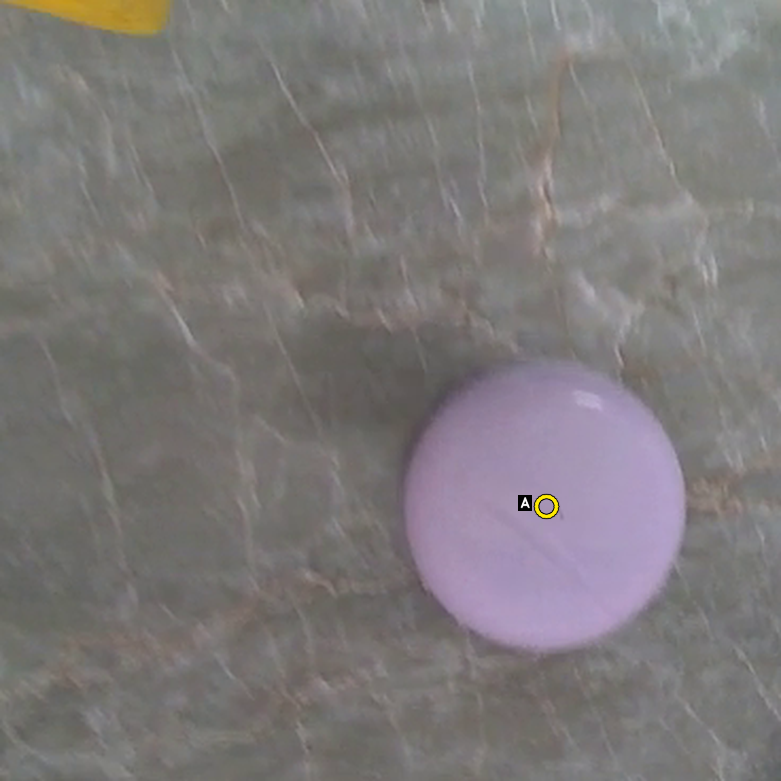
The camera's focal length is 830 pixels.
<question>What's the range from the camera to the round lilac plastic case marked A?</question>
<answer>5.5 inches</answer>
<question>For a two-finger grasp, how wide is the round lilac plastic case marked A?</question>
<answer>1.9 inches</answer>
